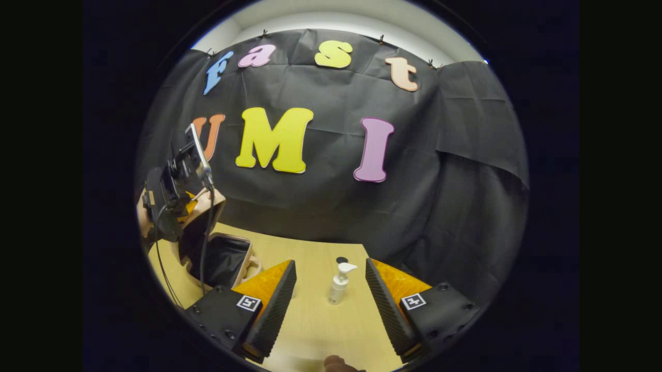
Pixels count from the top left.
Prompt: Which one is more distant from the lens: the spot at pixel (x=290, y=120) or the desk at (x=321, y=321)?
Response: spot at pixel (x=290, y=120)

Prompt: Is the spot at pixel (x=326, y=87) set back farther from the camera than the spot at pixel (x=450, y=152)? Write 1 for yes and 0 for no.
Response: 0

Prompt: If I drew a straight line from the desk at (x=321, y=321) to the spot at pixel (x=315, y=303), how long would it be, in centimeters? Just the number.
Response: 8.5

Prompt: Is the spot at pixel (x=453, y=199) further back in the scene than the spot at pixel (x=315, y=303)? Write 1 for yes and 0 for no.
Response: 1

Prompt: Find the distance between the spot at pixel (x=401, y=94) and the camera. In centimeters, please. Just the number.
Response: 66.3

